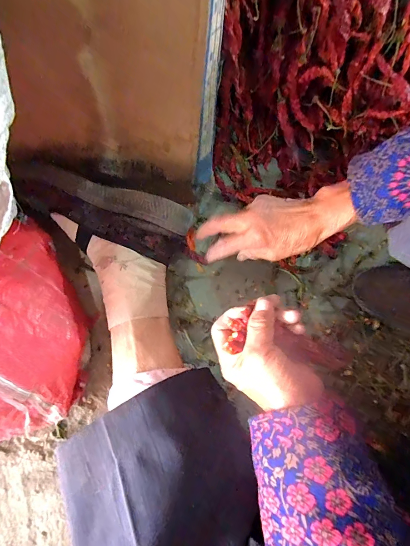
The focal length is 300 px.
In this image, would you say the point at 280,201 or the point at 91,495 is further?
the point at 280,201

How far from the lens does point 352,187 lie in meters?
0.280

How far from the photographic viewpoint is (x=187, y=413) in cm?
26.7

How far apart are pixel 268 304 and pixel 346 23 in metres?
0.327

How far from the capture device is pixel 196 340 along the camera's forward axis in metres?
0.358

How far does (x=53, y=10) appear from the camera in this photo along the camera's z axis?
0.241m

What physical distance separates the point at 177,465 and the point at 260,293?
0.220m

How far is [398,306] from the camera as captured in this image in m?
0.386

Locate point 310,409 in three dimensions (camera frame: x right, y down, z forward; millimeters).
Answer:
(78, 101, 220)

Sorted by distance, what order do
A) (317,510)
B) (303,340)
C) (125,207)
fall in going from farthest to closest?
(303,340) > (125,207) > (317,510)

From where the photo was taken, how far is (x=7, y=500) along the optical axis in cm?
29.5

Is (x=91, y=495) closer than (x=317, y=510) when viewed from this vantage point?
No

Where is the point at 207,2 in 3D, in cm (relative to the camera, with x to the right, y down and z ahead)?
(0.2, -20.4, 22.3)

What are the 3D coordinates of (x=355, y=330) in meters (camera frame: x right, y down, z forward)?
(0.189, 0.072, 0.373)

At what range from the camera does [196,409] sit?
272 mm

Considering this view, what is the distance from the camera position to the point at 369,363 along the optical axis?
35.3 centimetres

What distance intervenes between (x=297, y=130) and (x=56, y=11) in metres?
0.315

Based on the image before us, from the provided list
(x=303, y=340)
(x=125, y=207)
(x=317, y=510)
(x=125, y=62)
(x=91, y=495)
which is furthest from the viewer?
(x=303, y=340)

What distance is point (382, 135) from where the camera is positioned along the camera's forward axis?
1.353ft

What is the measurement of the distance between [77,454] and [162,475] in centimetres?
8.1

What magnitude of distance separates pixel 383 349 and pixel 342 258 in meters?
0.127

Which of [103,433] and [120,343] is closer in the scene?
[103,433]

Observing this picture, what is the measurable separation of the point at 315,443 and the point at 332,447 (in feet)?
0.039
